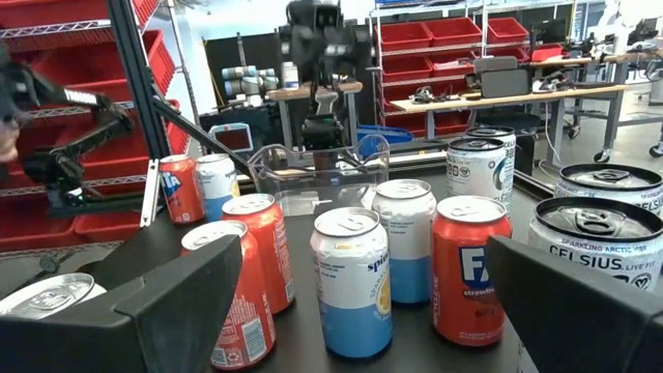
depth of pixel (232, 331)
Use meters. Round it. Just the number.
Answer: 0.28
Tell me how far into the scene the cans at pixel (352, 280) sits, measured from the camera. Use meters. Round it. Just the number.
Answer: 0.26
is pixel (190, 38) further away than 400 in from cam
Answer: No
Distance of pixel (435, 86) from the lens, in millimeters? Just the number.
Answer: 3539
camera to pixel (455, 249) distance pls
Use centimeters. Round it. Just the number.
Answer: 27
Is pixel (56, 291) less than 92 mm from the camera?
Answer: No
